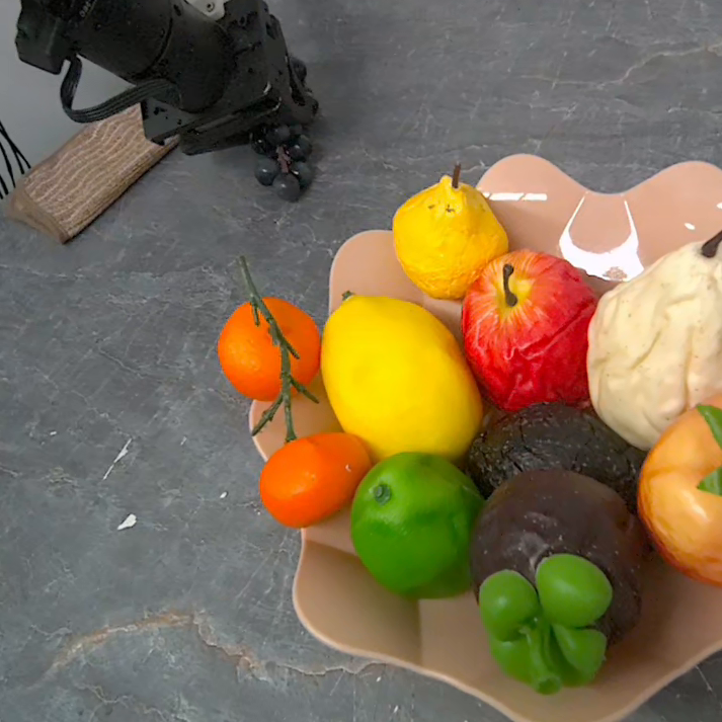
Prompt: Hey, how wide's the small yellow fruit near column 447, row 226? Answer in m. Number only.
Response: 0.050

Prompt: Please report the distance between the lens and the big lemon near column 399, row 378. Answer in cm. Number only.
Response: 28.0

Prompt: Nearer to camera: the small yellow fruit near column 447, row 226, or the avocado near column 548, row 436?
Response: avocado

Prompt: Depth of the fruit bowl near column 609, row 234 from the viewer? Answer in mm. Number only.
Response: 349

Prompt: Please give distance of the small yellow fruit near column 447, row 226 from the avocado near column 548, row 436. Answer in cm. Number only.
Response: 10.4

